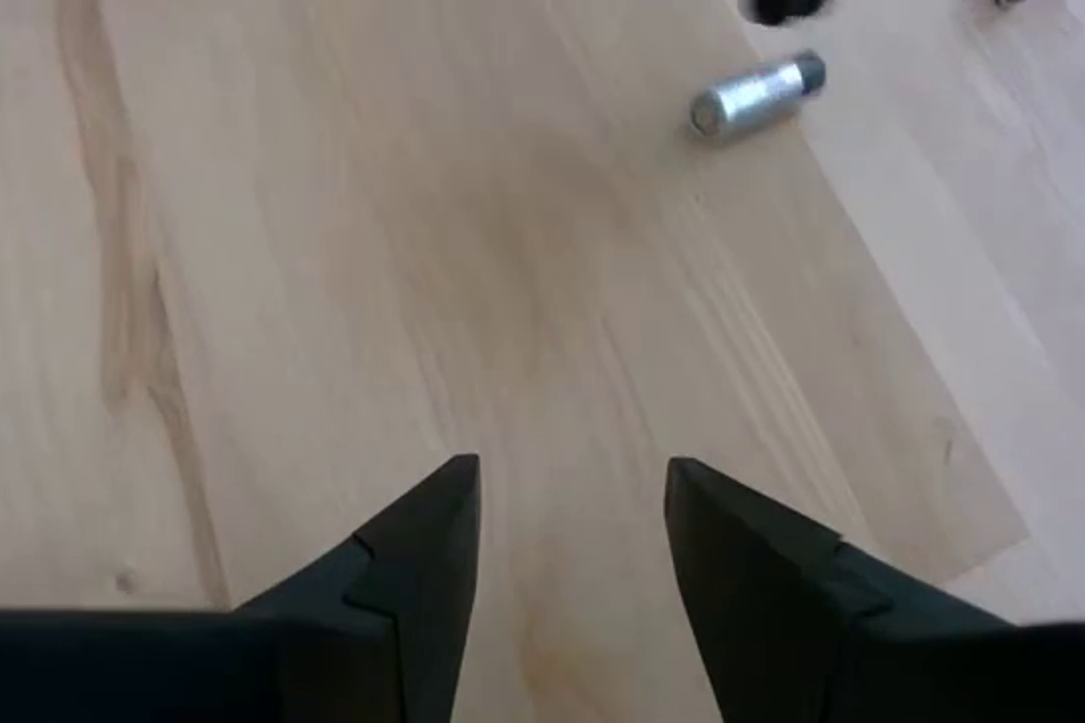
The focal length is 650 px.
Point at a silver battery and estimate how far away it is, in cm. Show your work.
Pixel: (752, 95)
Edge pixels: (749, 73), (769, 125)
Apparent size = sqrt((769 - 749)**2 + (125 - 73)**2) = 56 px
True size ~ 1.7 cm
Depth = focal length * true size / apparent size = 650 * 1.7 / 56 = 19.7 cm
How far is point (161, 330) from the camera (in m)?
0.124
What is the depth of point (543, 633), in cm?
12.2
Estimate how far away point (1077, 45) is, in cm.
26.3
